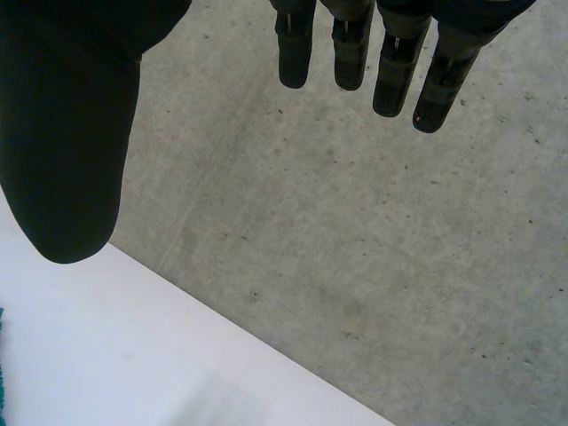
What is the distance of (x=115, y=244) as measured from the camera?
76.8 centimetres

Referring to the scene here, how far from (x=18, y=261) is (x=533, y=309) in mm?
894

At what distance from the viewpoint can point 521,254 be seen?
0.62 meters

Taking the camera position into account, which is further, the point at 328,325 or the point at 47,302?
the point at 328,325

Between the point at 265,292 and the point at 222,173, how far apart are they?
0.26 meters

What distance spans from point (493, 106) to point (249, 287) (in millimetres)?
569

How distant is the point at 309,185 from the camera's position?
26.99 inches

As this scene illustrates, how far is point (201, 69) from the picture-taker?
0.71m

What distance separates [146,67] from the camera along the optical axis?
0.73 metres

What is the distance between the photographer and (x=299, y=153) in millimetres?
685

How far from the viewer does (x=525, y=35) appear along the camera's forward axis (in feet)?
1.97

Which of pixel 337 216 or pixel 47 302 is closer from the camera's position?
pixel 47 302

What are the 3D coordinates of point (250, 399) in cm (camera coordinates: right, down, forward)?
(-4.6, 29.0, 53.2)

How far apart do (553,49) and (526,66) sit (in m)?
0.05

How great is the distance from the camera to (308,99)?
67.6cm

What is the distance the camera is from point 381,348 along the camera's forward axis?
68.0 centimetres

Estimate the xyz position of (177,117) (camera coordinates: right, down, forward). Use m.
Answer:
(-0.214, -0.192, 0.726)

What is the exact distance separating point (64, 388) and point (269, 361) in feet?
1.19

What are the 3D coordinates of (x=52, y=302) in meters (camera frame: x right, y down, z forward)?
(-0.339, 0.137, 0.515)

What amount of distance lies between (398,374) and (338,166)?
1.388ft
